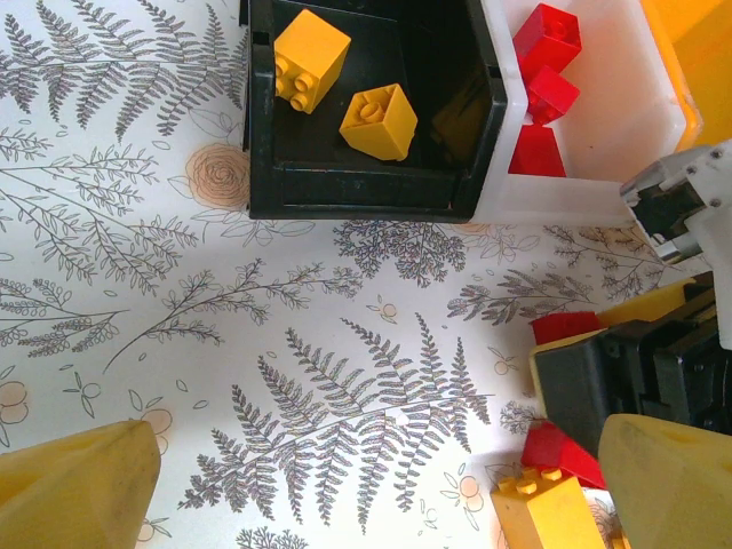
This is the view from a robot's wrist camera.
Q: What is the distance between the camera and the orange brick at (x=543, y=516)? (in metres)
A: 0.204
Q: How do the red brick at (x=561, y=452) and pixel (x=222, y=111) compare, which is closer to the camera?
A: red brick at (x=561, y=452)
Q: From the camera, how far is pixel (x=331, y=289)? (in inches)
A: 9.4
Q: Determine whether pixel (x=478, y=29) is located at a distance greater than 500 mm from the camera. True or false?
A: False.
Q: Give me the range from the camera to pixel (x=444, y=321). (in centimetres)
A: 25.4
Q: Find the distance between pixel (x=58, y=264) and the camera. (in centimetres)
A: 20.4
